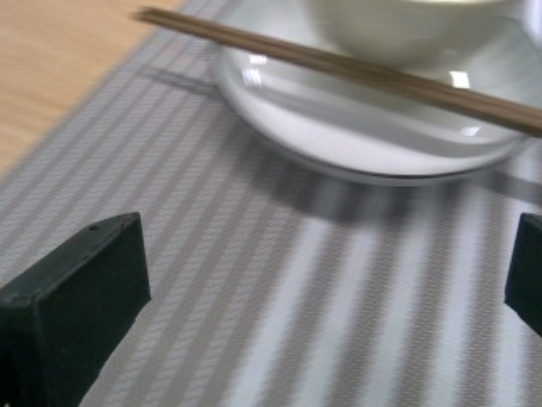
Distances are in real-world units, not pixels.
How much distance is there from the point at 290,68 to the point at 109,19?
0.462ft

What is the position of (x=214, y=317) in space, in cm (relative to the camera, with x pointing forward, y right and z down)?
(14.9, -2.3, 4.6)

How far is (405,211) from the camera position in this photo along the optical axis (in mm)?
173

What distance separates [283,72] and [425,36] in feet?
0.28

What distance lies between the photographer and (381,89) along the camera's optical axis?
0.18 meters

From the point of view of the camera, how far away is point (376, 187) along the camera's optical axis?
0.594ft

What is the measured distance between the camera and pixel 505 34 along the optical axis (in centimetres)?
20.6

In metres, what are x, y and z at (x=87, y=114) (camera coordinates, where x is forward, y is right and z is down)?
(0.212, -0.103, -0.050)

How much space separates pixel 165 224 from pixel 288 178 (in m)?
0.06

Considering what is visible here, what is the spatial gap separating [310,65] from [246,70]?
42mm

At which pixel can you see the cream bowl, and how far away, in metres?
(409, 29), 0.153 metres

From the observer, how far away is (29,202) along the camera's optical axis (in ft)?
0.60

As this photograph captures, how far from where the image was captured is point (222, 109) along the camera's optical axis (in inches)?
8.37

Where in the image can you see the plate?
(339,128)

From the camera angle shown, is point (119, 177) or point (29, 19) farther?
point (29, 19)

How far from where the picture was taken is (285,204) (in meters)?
0.18

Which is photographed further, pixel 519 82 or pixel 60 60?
pixel 60 60

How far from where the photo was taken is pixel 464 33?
0.15 metres

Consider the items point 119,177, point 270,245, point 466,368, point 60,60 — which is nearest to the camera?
point 466,368
